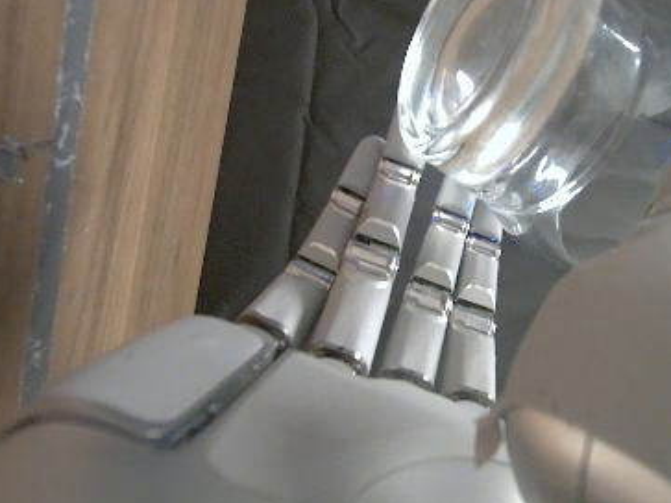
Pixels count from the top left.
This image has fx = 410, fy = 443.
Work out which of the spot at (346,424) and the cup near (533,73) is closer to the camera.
The spot at (346,424)

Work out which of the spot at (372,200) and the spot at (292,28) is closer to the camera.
The spot at (372,200)

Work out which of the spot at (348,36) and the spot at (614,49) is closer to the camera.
The spot at (614,49)

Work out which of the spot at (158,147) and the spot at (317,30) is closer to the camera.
The spot at (158,147)

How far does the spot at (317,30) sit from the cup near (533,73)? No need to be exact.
About 402 millimeters

